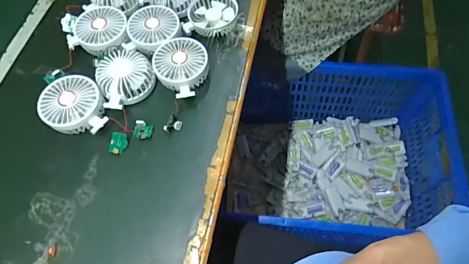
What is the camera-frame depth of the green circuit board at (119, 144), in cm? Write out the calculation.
Edges: (117, 132), (117, 154)
True span parallel to the image plane ≈ 3.4 cm
Apparent span = 154 - 132 = 22 px
Focal length ≈ 330 px
Depth = focal length * true span / apparent span = 330 * 3.4 / 22 = 51.0 cm
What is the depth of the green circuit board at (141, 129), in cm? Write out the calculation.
Edges: (133, 129), (153, 129)
True span parallel to the image plane ≈ 3.1 cm
Apparent span = 153 - 133 = 20 px
Depth = focal length * true span / apparent span = 330 * 3.1 / 20 = 51.1 cm
